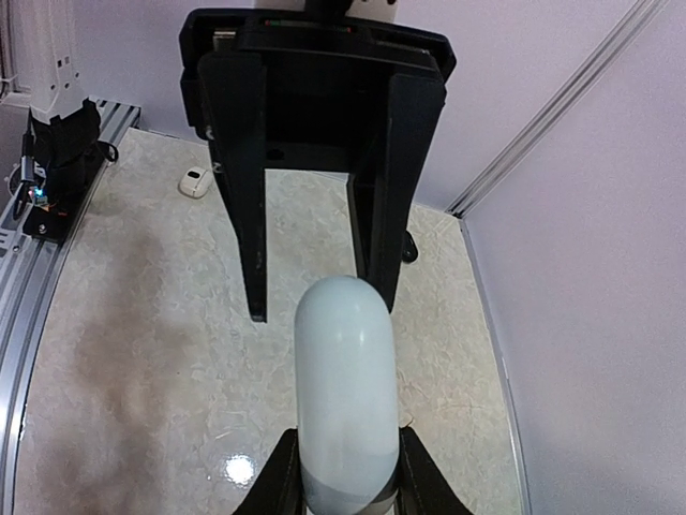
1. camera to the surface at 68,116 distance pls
Depth: 31.6 cm.
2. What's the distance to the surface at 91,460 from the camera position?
27.7 cm from the camera.
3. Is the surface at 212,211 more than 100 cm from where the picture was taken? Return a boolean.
False
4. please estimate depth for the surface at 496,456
Depth: 49.9 cm.
